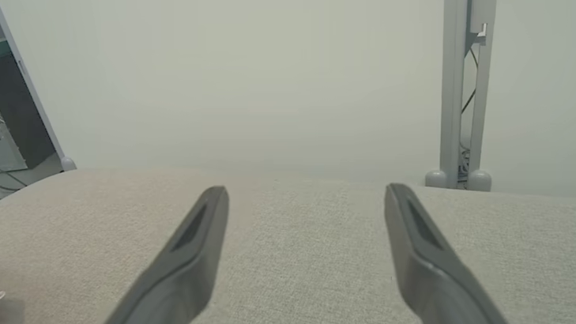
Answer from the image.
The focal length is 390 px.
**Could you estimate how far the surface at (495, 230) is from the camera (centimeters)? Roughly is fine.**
It's about 37 cm away.

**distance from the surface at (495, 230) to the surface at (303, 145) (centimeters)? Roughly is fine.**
That's roughly 49 cm.

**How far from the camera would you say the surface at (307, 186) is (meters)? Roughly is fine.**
Maybe 0.51 m.

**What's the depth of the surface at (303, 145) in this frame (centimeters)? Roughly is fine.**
About 82 cm.

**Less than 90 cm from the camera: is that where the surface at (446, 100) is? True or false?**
true

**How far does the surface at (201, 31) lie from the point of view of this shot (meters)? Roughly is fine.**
Its depth is about 0.77 m.

